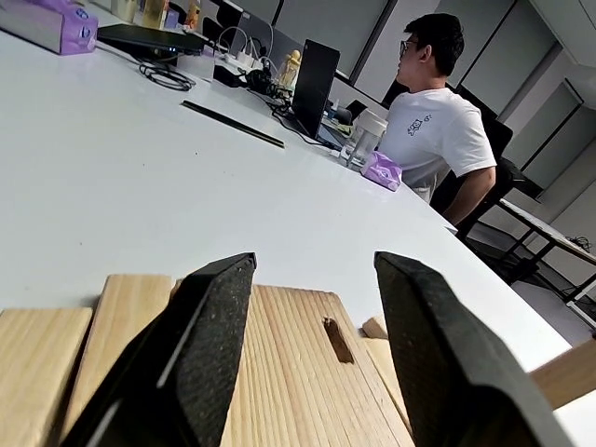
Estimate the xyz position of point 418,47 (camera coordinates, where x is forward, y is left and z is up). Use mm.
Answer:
(1017, -399, 701)

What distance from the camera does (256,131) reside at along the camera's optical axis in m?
0.64

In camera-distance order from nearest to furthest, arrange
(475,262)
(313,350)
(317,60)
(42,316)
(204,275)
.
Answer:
(204,275), (42,316), (313,350), (475,262), (317,60)

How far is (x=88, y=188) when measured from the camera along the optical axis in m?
0.24

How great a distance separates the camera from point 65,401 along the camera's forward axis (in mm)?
111

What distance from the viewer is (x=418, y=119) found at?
3.358ft

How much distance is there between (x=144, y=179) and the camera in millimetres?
289

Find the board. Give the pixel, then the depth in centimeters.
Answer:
(298, 373), 17.0 centimeters

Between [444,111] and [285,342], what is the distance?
41.86 inches

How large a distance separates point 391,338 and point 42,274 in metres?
0.20

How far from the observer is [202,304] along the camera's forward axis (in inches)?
2.54

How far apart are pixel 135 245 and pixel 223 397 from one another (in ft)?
0.60

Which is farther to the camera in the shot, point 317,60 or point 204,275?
point 317,60

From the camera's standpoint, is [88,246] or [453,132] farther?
[453,132]

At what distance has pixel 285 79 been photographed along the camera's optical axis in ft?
3.81

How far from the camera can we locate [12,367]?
10.9 centimetres

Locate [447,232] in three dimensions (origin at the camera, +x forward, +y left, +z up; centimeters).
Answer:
(75.8, -37.5, 2.5)

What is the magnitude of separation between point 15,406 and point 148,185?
225mm
